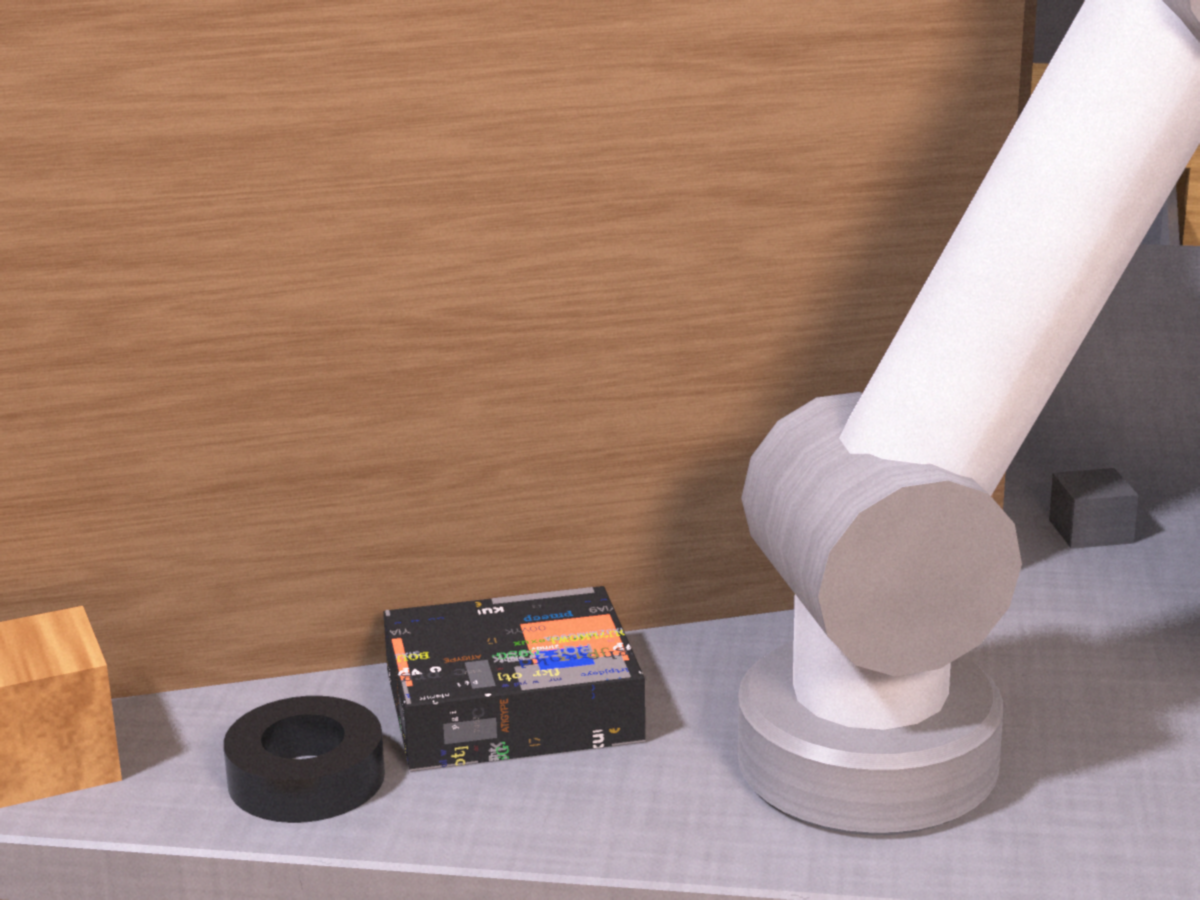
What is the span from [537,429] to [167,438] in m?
0.150

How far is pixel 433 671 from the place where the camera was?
0.828 metres

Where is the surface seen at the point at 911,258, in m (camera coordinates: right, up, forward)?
(0.130, 0.080, 0.876)

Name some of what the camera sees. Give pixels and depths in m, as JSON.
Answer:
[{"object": "block", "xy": [1093, 508], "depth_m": 0.973}]

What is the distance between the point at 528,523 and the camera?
885 millimetres

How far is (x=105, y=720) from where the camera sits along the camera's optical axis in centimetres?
80.4

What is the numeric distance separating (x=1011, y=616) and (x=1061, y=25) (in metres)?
2.708

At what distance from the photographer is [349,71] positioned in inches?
31.15

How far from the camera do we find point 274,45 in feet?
2.562

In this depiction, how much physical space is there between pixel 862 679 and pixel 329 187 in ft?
0.900

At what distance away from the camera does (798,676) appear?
2.591ft

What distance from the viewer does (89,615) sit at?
0.855m

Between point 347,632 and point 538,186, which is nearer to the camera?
point 538,186

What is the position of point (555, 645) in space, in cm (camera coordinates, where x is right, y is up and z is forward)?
(-1.8, -7.8, 84.5)

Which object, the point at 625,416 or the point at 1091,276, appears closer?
the point at 1091,276

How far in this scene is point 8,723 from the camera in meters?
0.789

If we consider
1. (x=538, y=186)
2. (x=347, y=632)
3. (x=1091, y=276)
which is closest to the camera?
(x=1091, y=276)

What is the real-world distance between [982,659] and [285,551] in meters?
0.295
